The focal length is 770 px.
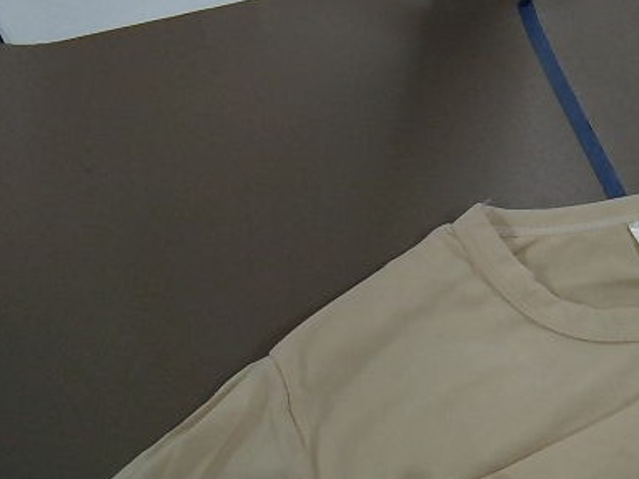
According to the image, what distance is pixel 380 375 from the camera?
36.1 centimetres

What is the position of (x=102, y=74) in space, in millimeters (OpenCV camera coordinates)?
(-138, -105, 491)

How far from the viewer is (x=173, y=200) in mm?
430

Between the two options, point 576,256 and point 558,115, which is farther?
point 558,115

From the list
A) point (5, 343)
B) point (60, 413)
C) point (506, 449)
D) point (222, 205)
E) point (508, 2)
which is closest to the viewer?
point (506, 449)

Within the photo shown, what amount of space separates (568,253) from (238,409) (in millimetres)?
181

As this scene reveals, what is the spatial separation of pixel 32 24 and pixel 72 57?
21.9 centimetres

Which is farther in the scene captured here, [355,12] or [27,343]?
[355,12]

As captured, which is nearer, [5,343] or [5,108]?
[5,343]

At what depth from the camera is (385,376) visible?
360mm

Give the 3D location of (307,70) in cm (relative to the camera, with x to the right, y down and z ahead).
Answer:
(-0.8, -10.3, 47.8)

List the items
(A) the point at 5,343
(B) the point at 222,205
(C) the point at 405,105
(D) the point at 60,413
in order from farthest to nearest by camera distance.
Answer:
(C) the point at 405,105 → (B) the point at 222,205 → (A) the point at 5,343 → (D) the point at 60,413

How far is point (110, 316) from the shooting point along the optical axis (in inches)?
15.41

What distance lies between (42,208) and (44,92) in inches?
3.66

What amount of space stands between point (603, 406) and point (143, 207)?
0.257 metres

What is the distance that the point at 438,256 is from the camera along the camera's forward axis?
0.394 m

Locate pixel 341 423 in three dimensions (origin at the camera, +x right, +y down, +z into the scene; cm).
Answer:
(1.0, 8.4, 34.9)

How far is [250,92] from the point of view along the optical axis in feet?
1.546

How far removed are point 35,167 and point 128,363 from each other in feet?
0.487

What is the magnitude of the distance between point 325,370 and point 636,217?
0.178 meters

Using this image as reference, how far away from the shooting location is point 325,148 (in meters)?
0.442

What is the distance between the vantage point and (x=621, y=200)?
40.7cm

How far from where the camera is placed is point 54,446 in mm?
354
